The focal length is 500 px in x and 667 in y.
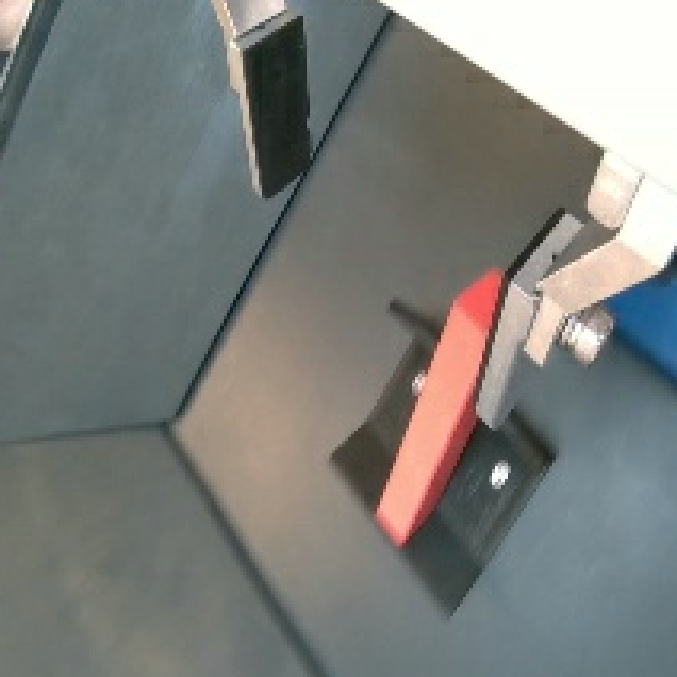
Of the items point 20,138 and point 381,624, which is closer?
point 381,624

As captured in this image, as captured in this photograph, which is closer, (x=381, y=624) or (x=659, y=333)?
(x=659, y=333)

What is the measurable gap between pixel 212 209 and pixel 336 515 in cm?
22.4

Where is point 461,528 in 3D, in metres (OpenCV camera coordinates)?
(0.089, 0.103, 0.353)

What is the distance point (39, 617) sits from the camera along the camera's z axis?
0.401 metres

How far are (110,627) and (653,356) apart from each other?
42.1 cm

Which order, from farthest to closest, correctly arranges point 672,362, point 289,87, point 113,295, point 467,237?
point 113,295 → point 467,237 → point 672,362 → point 289,87

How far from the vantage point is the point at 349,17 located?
41.1 centimetres

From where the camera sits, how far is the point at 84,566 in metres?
0.424

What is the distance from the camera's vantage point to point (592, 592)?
0.317 metres

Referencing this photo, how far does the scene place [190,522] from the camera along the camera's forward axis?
45.1cm

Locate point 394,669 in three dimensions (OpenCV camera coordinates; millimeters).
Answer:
(43, 191, 374)

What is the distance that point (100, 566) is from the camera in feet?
1.393

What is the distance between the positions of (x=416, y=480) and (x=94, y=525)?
0.304m

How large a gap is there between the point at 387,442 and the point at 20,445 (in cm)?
35.3

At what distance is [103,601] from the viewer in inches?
16.15

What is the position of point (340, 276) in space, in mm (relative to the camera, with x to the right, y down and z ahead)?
(2, -39, 422)

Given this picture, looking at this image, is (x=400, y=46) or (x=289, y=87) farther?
(x=400, y=46)

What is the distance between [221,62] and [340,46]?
96 mm

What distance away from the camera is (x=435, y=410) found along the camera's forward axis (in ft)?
0.913

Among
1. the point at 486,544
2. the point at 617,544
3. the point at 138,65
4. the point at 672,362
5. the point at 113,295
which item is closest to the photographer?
the point at 672,362

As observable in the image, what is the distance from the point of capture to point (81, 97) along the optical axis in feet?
1.325

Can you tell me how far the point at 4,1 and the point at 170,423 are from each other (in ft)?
2.024
